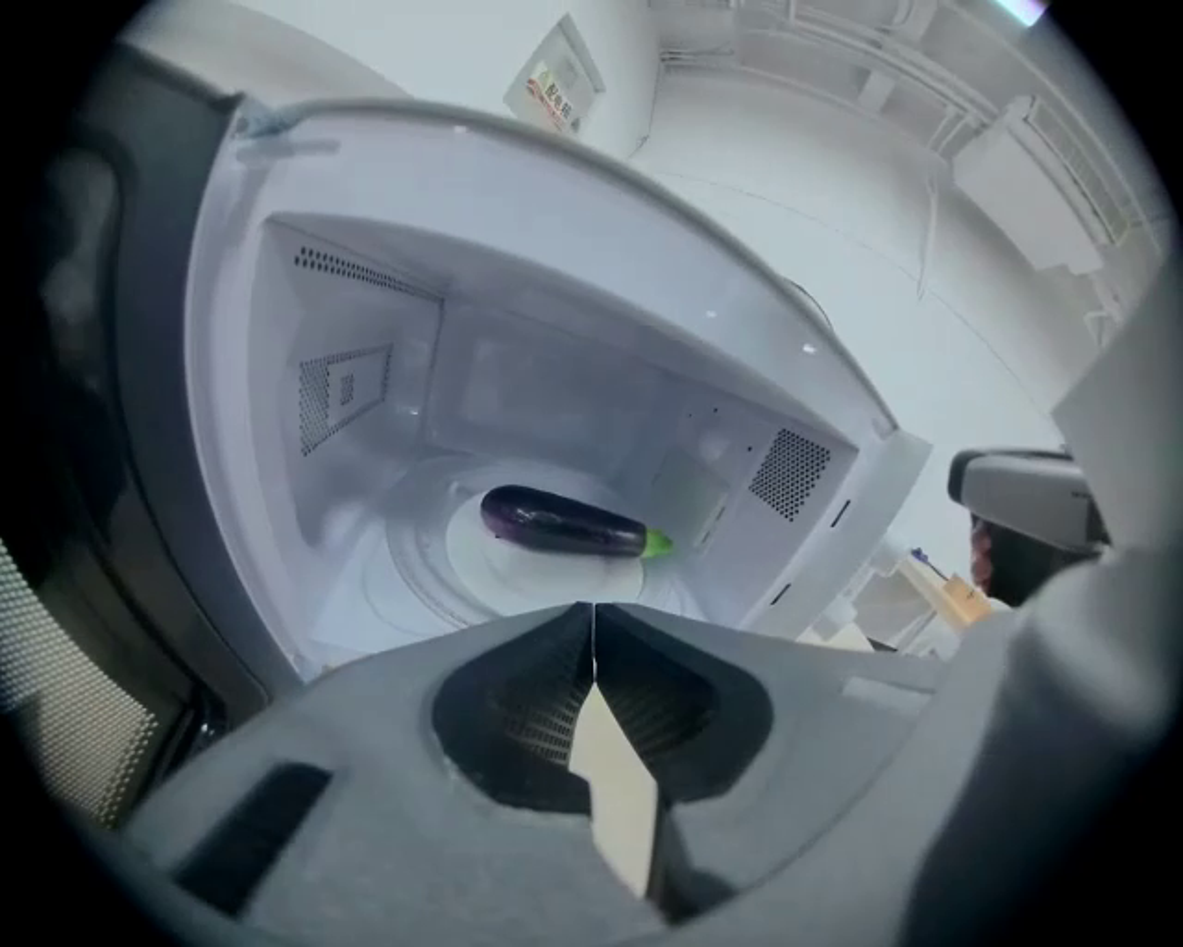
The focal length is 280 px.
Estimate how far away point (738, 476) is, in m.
0.225
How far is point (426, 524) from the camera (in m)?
0.204
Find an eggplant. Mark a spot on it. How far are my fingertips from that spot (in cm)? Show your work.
Where the fingertips would meet: pixel (610, 596), depth ≈ 11.0 cm
Eggplant: pixel (566, 522), depth ≈ 20.0 cm
Forward = object depth - fingertip depth = 20.0 - 11.0 = 9.0 cm
Right of the fingertips ≈ -2.6 cm
Down from the fingertips ≈ -1.4 cm
Total distance = √(forward² + right² + down²) = √(9.0² + (-2.6)² + (-1.4)²) = 9.5 cm
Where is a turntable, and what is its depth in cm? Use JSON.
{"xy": [435, 566], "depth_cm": 16.8}
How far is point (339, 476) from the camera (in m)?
0.159
